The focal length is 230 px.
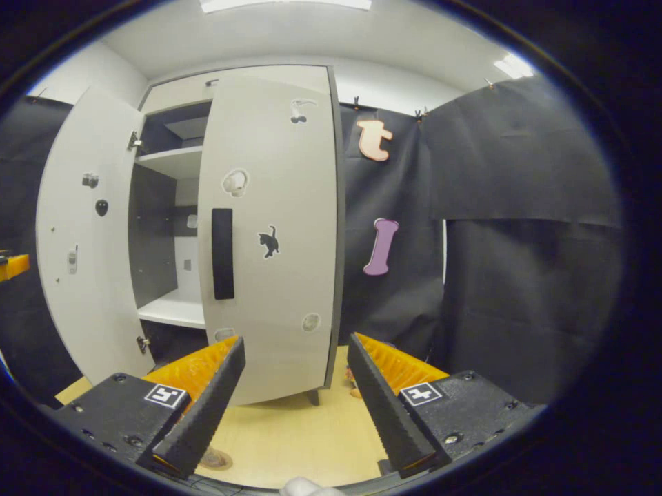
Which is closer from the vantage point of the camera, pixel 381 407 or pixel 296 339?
pixel 381 407

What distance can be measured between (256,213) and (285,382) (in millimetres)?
404

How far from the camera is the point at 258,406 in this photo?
48.0 cm

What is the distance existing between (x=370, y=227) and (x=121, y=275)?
96.6cm

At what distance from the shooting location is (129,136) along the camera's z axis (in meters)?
0.28

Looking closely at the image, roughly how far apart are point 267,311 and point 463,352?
3.041 feet

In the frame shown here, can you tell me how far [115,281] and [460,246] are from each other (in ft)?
3.94

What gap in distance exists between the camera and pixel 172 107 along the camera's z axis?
0.34 meters

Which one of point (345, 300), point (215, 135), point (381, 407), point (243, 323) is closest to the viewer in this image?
point (381, 407)

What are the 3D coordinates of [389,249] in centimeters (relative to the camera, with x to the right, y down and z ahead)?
(28.3, 0.8, 103.9)

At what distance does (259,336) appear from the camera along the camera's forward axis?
352mm

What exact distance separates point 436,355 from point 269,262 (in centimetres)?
110.8

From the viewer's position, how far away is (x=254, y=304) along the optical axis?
34.4 centimetres

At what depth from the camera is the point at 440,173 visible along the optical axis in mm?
967

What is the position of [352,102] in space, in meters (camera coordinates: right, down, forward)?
(0.165, -0.910, 0.973)

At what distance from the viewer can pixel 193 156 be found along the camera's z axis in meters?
0.42

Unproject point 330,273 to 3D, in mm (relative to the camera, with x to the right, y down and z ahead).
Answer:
(0, 56, 424)

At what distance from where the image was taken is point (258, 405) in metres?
0.49

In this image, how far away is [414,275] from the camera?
3.490ft

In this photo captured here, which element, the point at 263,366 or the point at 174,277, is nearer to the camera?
the point at 263,366

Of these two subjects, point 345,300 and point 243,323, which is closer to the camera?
point 243,323

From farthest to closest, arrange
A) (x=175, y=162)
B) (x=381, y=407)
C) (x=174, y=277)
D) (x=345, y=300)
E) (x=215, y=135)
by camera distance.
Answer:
1. (x=345, y=300)
2. (x=174, y=277)
3. (x=175, y=162)
4. (x=215, y=135)
5. (x=381, y=407)

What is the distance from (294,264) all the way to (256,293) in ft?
0.28
